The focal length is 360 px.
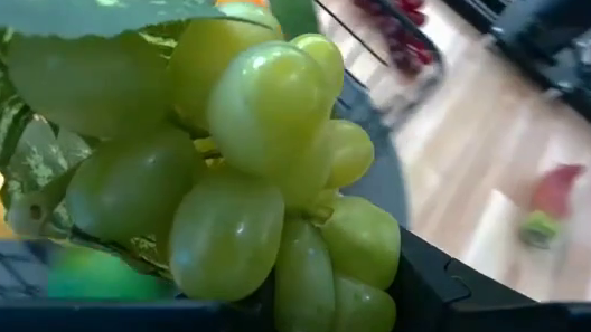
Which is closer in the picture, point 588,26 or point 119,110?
point 119,110

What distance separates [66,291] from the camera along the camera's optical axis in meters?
0.198

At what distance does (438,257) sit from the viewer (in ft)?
0.245

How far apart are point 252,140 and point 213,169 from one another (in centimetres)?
1.3

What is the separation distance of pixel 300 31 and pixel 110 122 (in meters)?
0.212

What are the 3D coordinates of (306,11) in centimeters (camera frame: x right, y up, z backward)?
(0.8, 10.9, -25.4)

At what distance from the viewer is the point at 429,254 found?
0.077 m

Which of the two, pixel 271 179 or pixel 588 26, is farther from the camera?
pixel 588 26

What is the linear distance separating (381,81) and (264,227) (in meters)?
0.356

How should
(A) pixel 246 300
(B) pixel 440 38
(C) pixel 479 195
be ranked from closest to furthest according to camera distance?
(A) pixel 246 300
(C) pixel 479 195
(B) pixel 440 38

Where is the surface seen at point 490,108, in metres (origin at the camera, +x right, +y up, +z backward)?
(0.232, 0.068, -0.424)

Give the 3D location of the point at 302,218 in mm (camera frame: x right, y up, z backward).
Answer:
(2, -12, -81)

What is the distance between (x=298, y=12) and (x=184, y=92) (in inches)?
8.03

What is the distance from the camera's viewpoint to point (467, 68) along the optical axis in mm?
442

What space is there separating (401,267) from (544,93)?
0.509m

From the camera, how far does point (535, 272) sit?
0.346 m

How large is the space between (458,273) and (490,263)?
31.7cm

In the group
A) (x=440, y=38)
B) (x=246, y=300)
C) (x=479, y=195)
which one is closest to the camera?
(x=246, y=300)

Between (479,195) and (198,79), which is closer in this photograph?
(198,79)

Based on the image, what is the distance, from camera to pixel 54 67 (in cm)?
6.6

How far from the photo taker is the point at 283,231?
0.078 m

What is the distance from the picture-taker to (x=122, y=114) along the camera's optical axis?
70 mm

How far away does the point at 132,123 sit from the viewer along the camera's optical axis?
72mm
